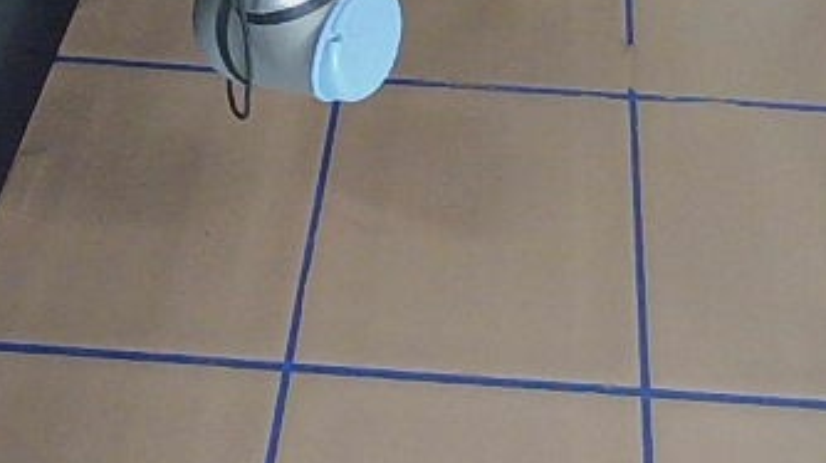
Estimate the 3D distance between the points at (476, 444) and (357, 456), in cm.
12.6
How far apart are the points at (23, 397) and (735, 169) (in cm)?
88.3
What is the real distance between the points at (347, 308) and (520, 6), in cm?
51.4
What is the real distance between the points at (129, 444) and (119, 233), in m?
0.259
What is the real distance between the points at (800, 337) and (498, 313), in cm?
34.4
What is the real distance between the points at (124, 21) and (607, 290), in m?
0.771
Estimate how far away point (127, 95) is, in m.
1.233
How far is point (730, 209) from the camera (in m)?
1.136
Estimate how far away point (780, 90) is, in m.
1.240
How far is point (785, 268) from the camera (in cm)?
109.0
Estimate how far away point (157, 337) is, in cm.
103.8
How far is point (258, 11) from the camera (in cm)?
79.8
